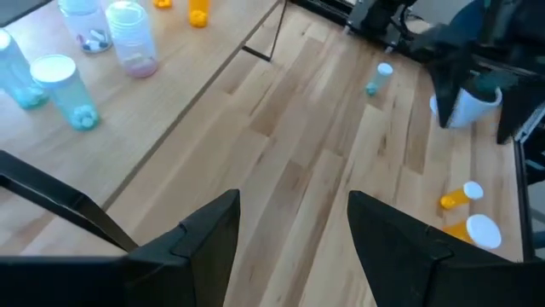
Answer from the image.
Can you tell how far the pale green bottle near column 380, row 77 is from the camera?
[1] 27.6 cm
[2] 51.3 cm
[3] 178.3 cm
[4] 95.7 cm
2

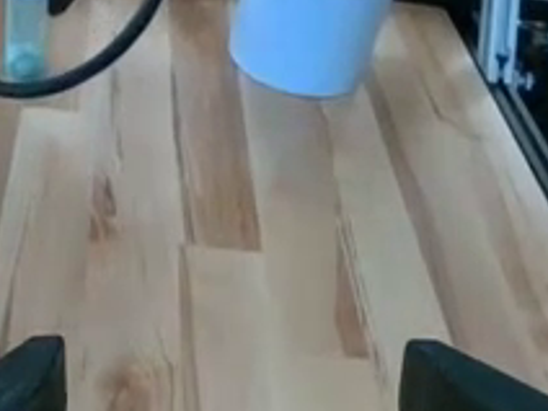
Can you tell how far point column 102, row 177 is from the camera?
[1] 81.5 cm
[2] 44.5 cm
2

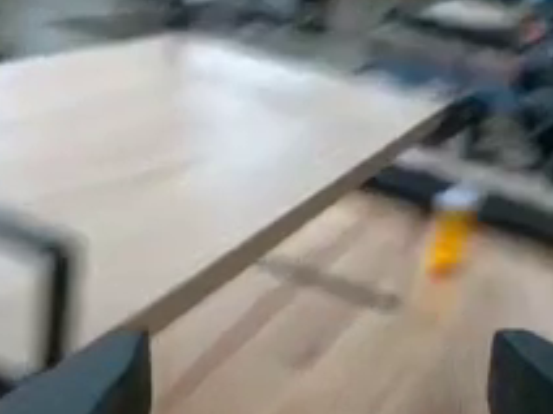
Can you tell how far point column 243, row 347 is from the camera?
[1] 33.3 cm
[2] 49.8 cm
2

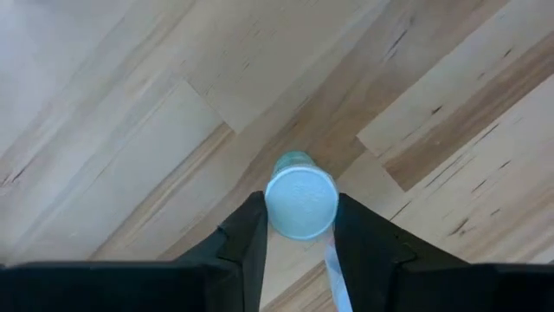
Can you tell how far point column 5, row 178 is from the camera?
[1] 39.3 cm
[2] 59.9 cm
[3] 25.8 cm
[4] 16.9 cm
4

